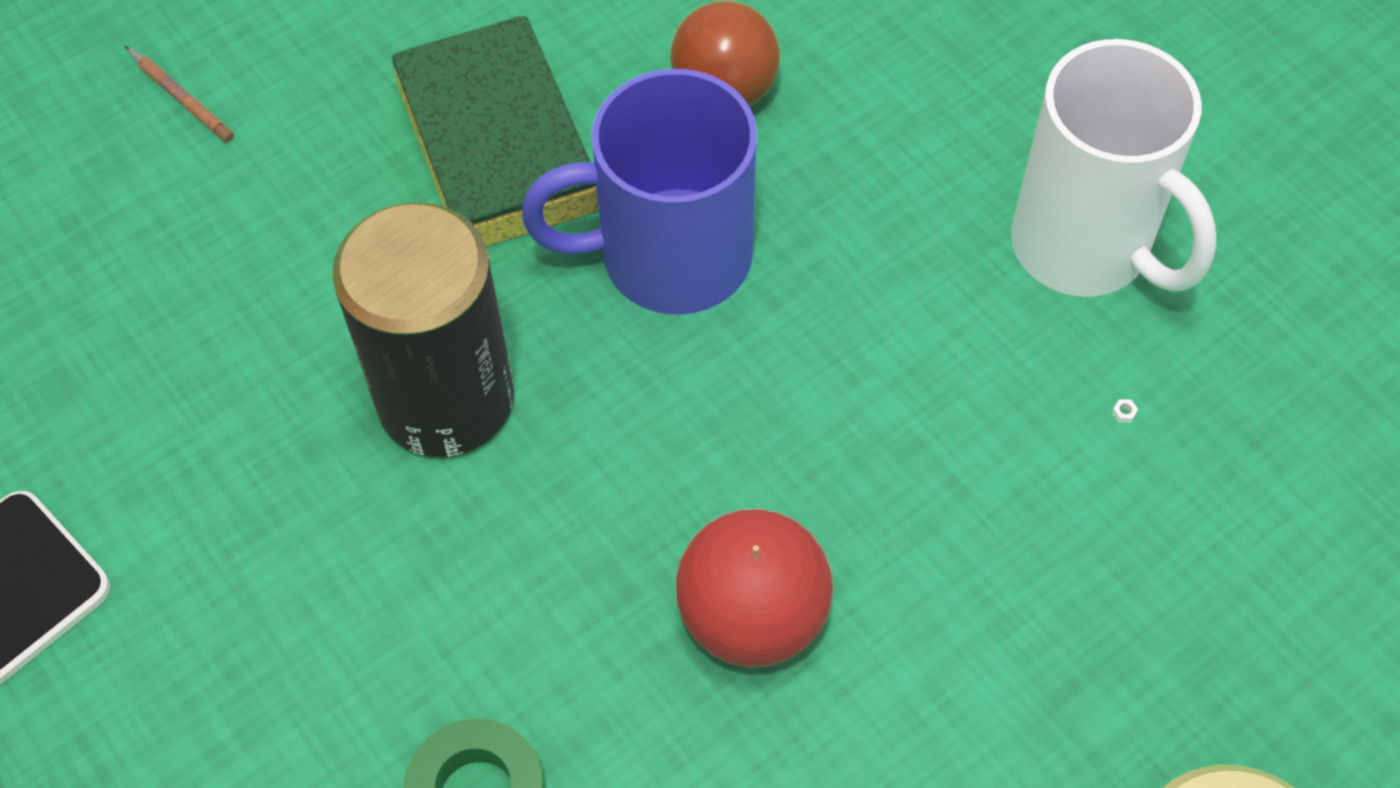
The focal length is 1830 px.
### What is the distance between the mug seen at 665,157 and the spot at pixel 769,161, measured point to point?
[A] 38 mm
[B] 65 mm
[B]

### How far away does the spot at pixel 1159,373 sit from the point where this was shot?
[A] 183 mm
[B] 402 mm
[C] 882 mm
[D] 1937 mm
[C]

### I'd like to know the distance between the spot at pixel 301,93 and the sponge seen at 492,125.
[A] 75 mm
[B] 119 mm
[B]

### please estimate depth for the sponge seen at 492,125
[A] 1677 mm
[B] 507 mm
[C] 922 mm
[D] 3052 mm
[C]

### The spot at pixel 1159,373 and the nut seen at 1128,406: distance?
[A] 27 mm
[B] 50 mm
[A]

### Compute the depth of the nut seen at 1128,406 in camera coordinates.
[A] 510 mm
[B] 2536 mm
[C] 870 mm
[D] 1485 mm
[C]

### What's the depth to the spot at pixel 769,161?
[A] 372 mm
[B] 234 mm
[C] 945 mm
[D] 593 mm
[C]

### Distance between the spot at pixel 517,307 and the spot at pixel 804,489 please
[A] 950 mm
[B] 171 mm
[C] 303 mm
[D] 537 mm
[B]

